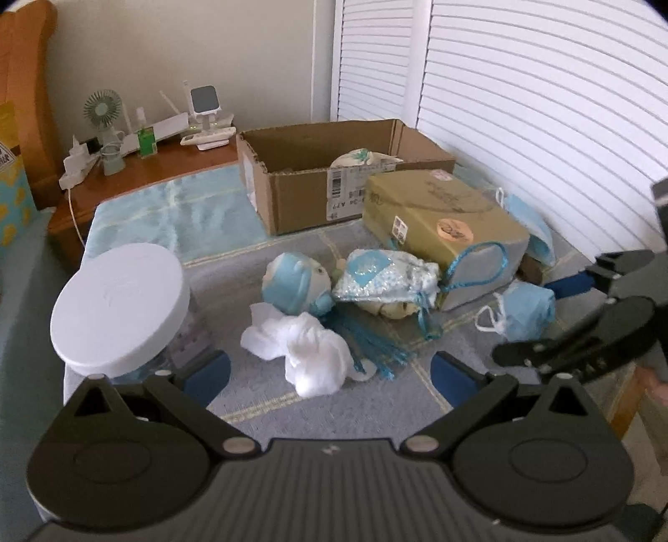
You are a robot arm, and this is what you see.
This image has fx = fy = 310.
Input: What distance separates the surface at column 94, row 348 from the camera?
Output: 12.5 cm
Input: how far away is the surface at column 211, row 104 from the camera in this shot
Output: 61.5 cm
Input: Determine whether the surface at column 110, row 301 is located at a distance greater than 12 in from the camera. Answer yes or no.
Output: no
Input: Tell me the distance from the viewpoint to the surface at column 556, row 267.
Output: 28.7 cm
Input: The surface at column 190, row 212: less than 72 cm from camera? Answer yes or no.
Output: yes
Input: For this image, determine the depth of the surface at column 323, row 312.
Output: 21.7 cm
